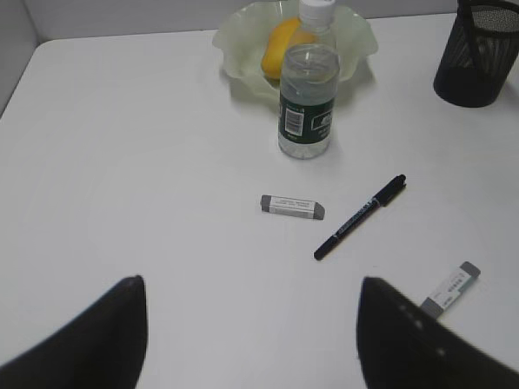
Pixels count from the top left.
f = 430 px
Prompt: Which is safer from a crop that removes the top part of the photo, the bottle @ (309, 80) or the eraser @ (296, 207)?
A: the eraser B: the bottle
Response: A

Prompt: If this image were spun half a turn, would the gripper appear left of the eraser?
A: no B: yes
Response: A

